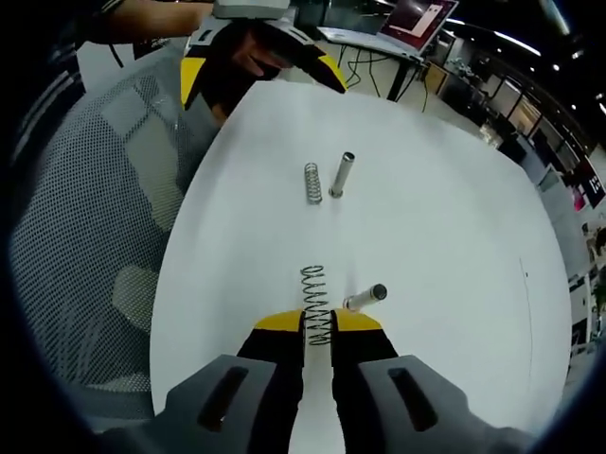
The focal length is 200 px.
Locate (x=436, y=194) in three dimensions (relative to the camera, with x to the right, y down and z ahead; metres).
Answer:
(0.195, -0.046, 0.266)

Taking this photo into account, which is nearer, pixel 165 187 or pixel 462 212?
pixel 165 187

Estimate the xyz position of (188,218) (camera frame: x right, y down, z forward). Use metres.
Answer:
(-0.133, -0.006, 0.189)

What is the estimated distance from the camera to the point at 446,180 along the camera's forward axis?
0.961ft

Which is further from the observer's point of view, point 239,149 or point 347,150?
point 347,150

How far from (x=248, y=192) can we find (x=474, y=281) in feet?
1.03

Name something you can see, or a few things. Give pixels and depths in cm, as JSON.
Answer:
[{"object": "spring", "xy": [316, 293], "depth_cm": 17.0}, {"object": "table", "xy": [454, 188], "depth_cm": 28.6}]

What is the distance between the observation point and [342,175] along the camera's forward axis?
20.1 centimetres

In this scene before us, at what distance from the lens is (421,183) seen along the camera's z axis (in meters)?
0.27

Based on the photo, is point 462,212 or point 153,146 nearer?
point 153,146

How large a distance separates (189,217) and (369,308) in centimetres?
20.6

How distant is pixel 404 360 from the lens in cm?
5.1

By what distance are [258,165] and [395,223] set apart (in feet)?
0.60

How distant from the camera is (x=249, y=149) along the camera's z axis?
0.837 feet

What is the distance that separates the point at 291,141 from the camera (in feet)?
0.90

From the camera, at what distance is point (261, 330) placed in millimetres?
82

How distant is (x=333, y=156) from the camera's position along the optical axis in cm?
26.9

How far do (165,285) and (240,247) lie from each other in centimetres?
8.9
